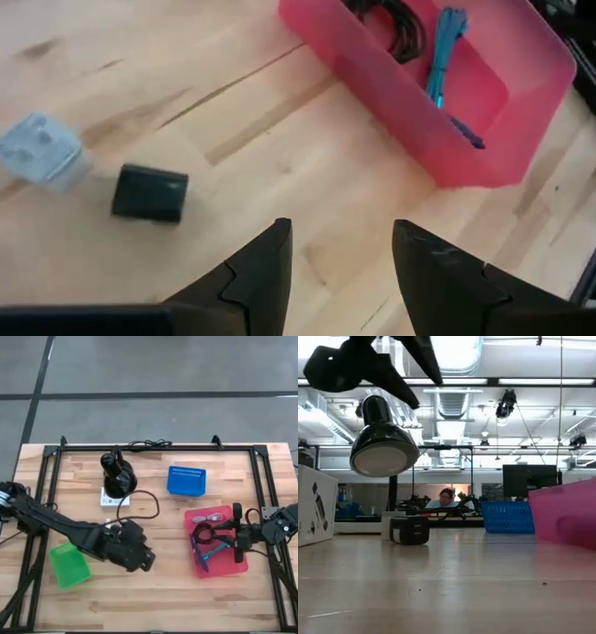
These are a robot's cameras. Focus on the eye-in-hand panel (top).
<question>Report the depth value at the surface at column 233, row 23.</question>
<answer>The camera depth at the surface at column 233, row 23 is 286mm.</answer>
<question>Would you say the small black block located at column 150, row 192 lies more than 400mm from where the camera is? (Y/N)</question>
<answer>N.</answer>
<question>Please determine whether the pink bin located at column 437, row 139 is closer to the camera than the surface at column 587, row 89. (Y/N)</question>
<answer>Y.</answer>
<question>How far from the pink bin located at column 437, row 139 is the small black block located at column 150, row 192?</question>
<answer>As the crow flies, the small black block located at column 150, row 192 to the pink bin located at column 437, row 139 is 215mm.</answer>
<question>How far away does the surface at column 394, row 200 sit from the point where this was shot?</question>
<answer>The camera is separated from the surface at column 394, row 200 by 298mm.</answer>
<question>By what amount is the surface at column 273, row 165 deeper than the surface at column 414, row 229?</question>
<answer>Along the optical axis, the surface at column 273, row 165 is offset behind the surface at column 414, row 229 by 175mm.</answer>
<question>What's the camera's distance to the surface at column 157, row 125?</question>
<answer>By my estimate, the surface at column 157, row 125 is 248mm from the camera.</answer>
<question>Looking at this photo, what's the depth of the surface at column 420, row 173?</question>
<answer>Relative to the camera, the surface at column 420, row 173 sits at a depth of 314mm.</answer>
